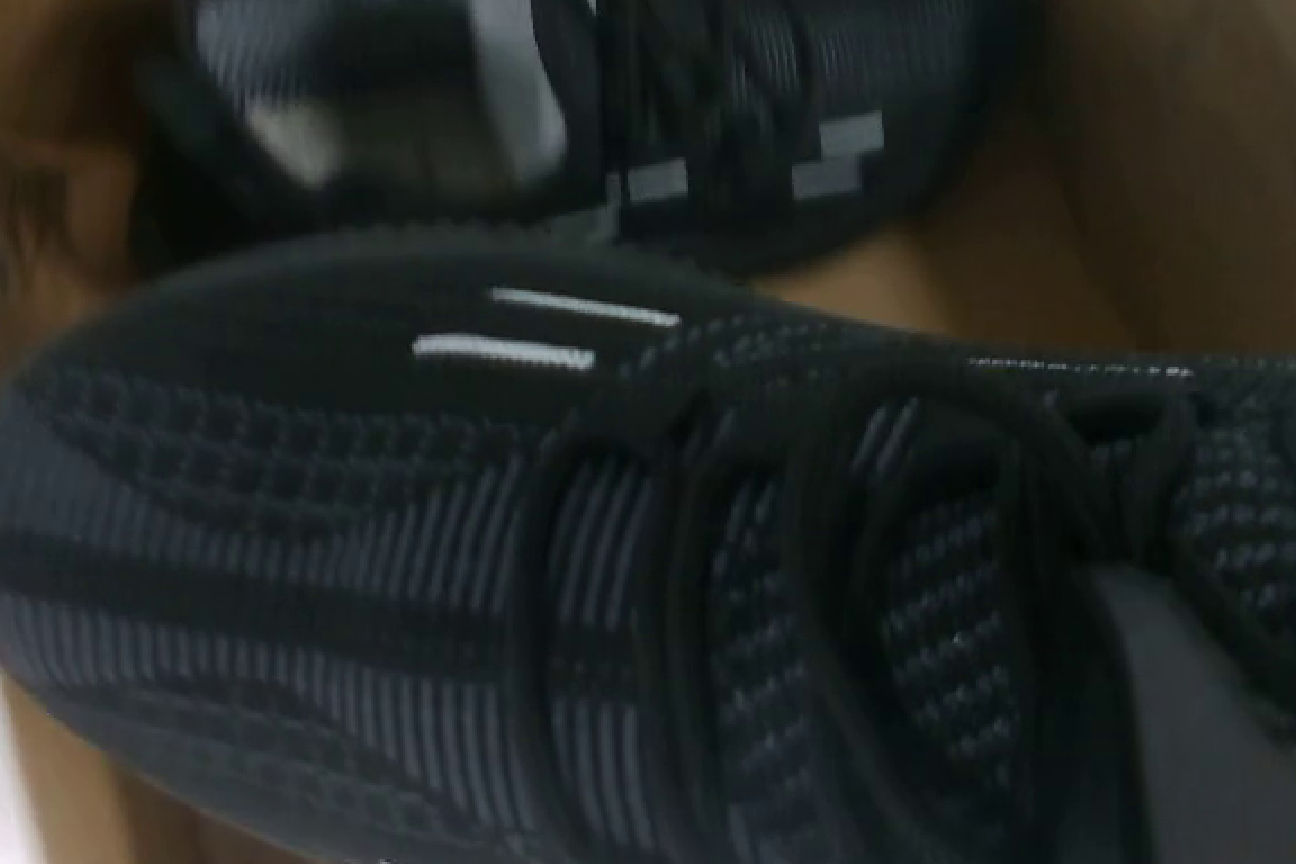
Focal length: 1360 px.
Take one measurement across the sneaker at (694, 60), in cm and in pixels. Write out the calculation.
Actual size: about 23.0 cm
Endpoints: (182, 24), (1006, 82)
Size in the image = sqrt((1006 - 182)^2 + (82 - 24)^2) = 826 px
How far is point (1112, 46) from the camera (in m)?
0.39
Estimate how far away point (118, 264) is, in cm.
36.7
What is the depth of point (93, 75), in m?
0.34
